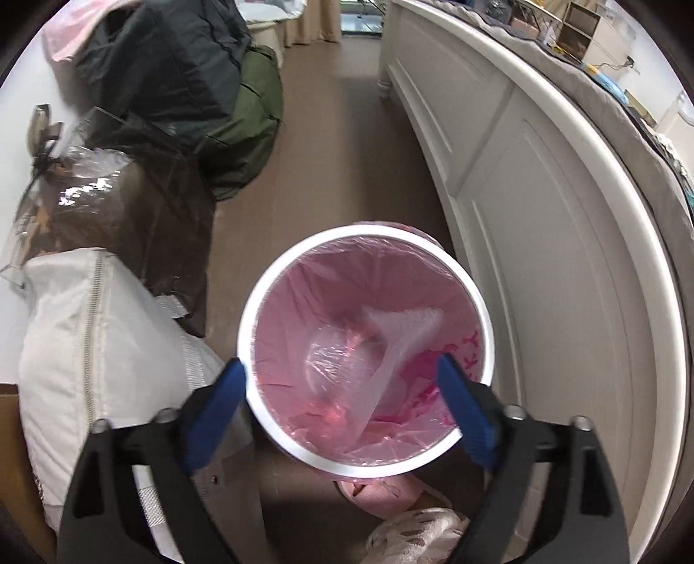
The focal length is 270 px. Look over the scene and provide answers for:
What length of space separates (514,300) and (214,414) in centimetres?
37.3

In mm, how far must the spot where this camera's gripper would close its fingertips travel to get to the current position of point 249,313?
154

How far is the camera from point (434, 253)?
0.28m

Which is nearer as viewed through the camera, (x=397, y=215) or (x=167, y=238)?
(x=167, y=238)

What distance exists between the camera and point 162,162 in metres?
0.35

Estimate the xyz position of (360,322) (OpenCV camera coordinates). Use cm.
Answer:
(2.9, 5.4, 47.4)

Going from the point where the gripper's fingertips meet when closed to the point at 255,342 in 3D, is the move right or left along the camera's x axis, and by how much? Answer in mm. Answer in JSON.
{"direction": "left", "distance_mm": 87}

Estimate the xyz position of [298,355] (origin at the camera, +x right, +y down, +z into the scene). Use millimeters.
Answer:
(-63, 87, 356)

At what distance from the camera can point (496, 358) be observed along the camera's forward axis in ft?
1.15

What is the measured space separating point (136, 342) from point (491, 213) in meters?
0.47

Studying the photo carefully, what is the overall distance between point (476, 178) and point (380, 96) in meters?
0.76

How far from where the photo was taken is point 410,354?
39.1 centimetres

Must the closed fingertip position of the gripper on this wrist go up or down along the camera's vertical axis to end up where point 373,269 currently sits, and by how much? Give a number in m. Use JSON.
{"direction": "up", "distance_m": 0.063}

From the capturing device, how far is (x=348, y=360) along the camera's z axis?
438mm

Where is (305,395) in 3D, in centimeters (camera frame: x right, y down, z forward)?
(-5.2, 13.9, 33.9)

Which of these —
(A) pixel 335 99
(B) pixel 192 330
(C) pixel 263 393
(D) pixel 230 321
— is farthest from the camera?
(A) pixel 335 99

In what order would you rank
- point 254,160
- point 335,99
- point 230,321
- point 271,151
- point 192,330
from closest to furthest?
point 192,330 → point 230,321 → point 254,160 → point 271,151 → point 335,99

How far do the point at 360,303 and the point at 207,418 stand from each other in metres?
0.36

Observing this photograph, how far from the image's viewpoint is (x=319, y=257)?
0.972ft

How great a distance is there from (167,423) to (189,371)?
16.6 cm

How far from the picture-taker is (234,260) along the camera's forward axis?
1.884 feet

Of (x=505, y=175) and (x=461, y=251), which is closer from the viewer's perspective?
(x=505, y=175)

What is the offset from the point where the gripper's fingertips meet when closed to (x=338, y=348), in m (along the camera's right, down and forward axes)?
(-0.009, 0.060, 0.312)

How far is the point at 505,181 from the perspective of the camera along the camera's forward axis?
0.30 m

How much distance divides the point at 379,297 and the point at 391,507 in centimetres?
37.7

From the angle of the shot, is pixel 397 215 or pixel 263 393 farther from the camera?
pixel 397 215

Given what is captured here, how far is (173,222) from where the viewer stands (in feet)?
1.31
